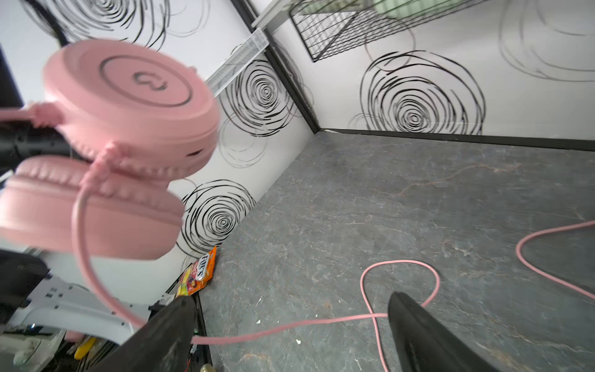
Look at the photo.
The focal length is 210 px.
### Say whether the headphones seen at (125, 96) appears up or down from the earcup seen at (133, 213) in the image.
up

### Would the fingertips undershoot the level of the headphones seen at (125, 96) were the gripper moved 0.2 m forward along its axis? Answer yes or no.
no

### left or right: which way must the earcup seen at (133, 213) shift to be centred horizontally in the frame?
right

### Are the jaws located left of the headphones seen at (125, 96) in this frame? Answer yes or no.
no

